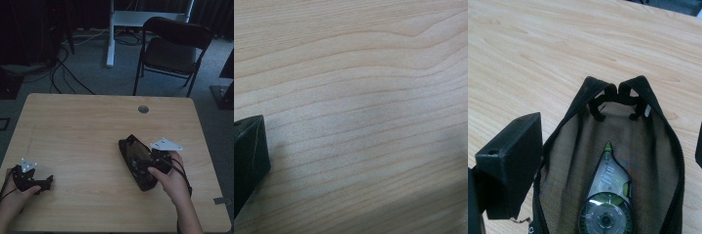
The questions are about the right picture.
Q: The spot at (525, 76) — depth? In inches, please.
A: 12.5 inches
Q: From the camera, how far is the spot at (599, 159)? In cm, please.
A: 21.0 centimeters
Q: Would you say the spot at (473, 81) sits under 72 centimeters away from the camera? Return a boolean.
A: true
